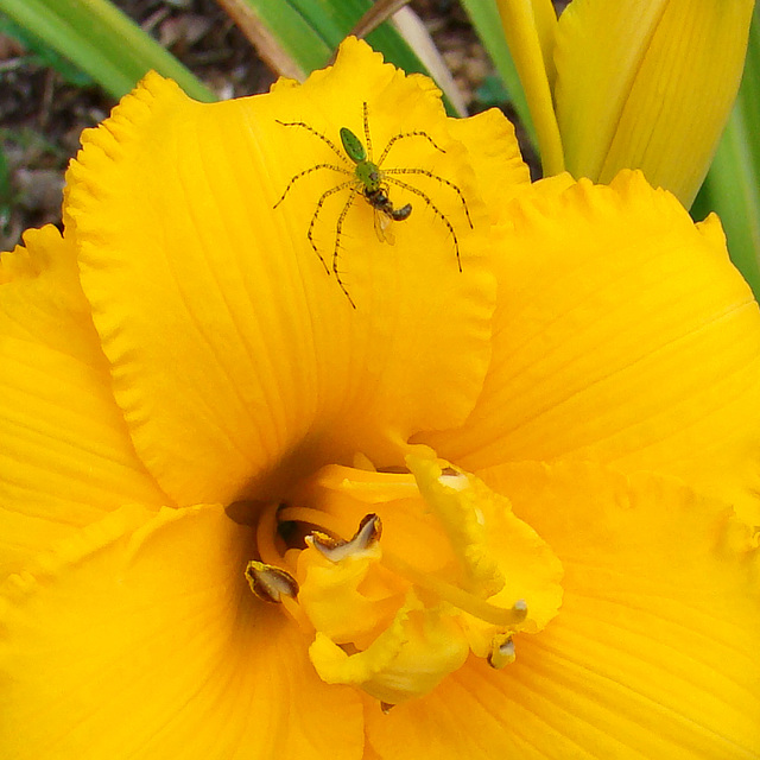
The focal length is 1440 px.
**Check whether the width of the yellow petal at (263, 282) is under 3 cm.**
Nope

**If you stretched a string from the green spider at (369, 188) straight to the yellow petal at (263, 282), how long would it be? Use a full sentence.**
The distance separating the green spider at (369, 188) and the yellow petal at (263, 282) is roughly 1.8 cm.

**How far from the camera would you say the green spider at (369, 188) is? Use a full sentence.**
The camera depth at the green spider at (369, 188) is 18.3 cm.

